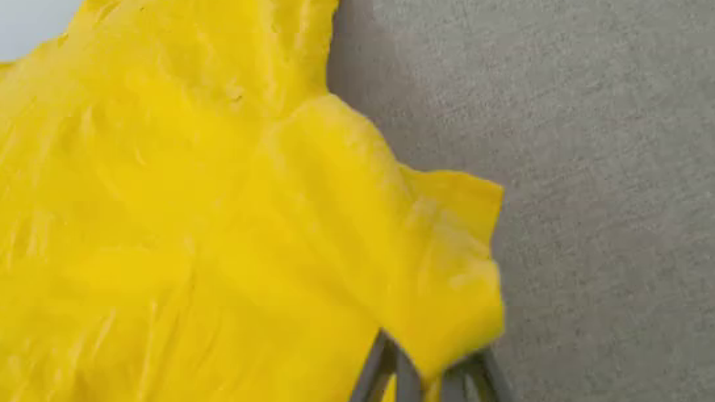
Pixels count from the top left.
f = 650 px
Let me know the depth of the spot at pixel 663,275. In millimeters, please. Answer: Around 175 mm
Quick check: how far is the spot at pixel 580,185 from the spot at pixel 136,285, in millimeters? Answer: Around 167 mm
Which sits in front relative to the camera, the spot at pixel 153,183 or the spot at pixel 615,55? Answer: The spot at pixel 615,55
